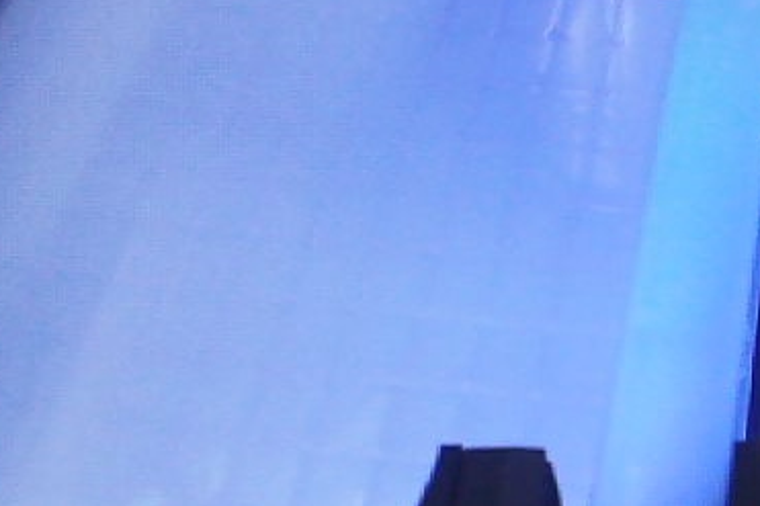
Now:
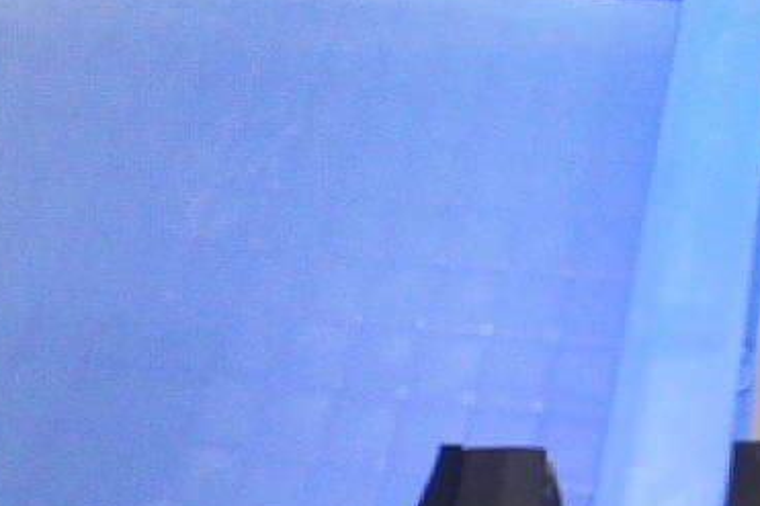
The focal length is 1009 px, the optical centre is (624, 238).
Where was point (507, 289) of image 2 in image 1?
[465, 280]
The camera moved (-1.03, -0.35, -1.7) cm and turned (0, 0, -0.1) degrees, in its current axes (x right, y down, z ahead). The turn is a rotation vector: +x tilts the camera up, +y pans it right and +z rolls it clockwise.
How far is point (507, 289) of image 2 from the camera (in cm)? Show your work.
Same point in image 1: (465, 280)
Lens distortion: small
Corrected for the turn = (465, 280) rotated by (0, 0, 0.1) degrees = (465, 280)
Parallax in x = 465 - 507 = -42 px
Pixels from centre = 465 - 624 = -159 px
Depth = (focal length × move right - pixels from centre × move ahead) / parallax = (1009 × (-1.03) - (-159) × (-1.7)) / (-42) = (-1039.27 - 270.3) / (-42) = -1309.57 / (-42) = 31.2 cm
